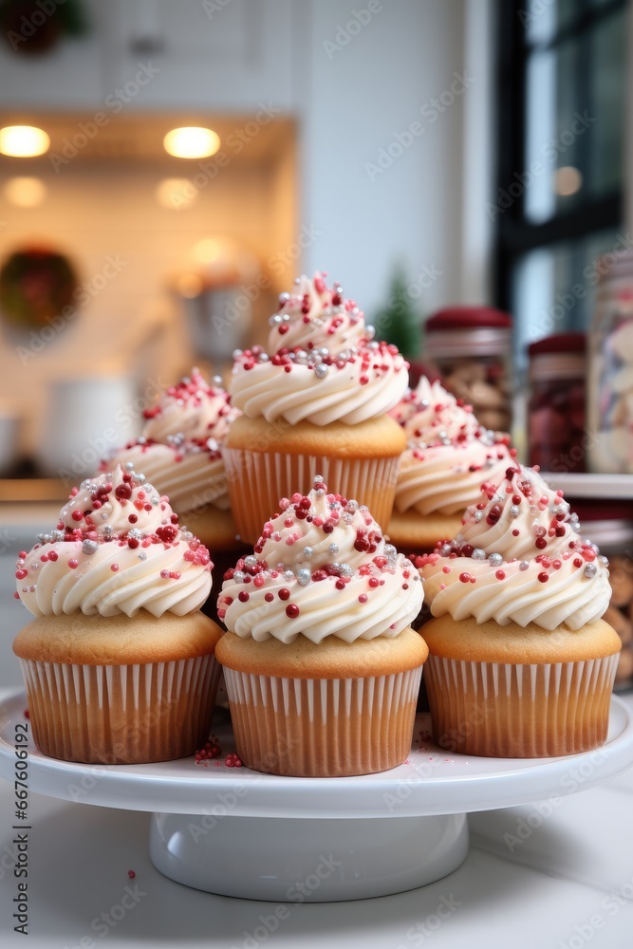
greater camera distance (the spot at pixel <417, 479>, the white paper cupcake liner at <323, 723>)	the spot at pixel <417, 479>
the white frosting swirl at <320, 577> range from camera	50.8 centimeters
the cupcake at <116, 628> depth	52.2 centimeters
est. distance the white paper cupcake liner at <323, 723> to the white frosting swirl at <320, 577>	4.9 centimeters
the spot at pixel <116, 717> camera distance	52.0 centimeters
